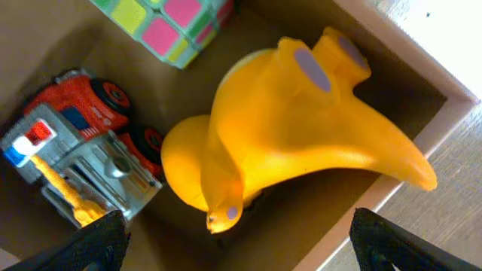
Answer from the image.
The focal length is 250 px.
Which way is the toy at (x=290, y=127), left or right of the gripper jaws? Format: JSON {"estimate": "right"}
